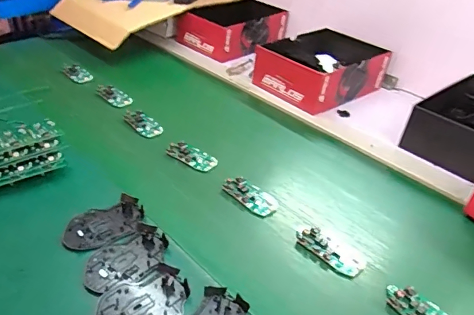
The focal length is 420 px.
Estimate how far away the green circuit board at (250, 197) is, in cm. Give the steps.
Edges: (224, 181), (275, 212)
Actual size ~ 9.3 cm
Size in pixels = sqrt((275 - 224)**2 + (212 - 181)**2) = 60 px
Distance from the camera = focal length * actual size / size in pixels = 420 * 9.3 / 60 = 65.1 cm
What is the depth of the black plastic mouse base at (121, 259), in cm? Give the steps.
Edges: (83, 284), (165, 235)
Actual size ~ 12.4 cm
Size in pixels = sqrt((165 - 83)**2 + (284 - 235)**2) = 96 px
Distance from the camera = focal length * actual size / size in pixels = 420 * 12.4 / 96 = 54.2 cm
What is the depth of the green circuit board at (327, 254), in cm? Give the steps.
Edges: (299, 228), (360, 273)
Actual size ~ 10.4 cm
Size in pixels = sqrt((360 - 299)**2 + (273 - 228)**2) = 76 px
Distance from the camera = focal length * actual size / size in pixels = 420 * 10.4 / 76 = 57.5 cm
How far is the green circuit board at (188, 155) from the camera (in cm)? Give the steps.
Edges: (169, 145), (214, 168)
Actual size ~ 8.9 cm
Size in pixels = sqrt((214 - 169)**2 + (168 - 145)**2) = 51 px
Distance from the camera = focal length * actual size / size in pixels = 420 * 8.9 / 51 = 73.3 cm
